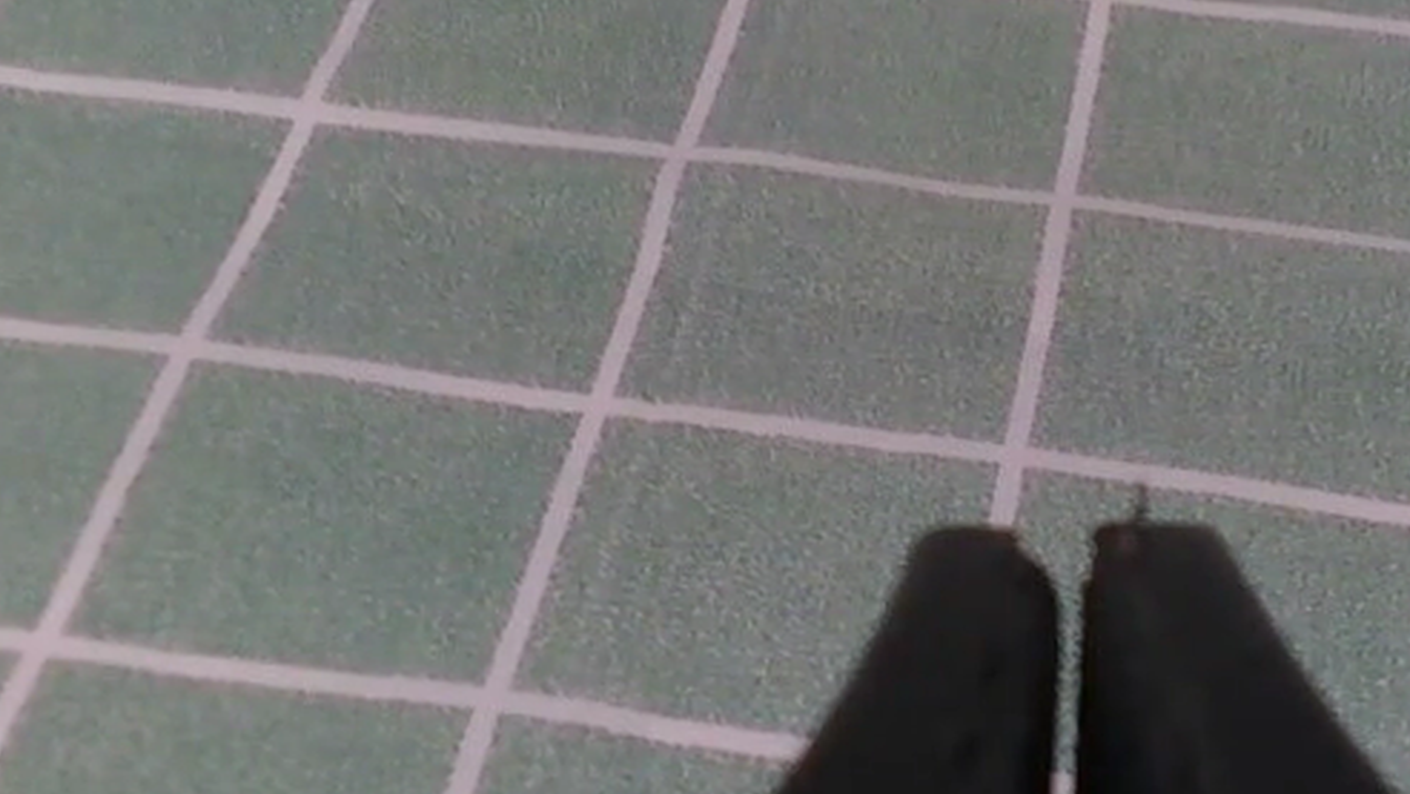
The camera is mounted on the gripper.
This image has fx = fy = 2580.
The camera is 0.233 metres above the table.
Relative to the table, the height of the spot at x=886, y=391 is 0.000 metres.
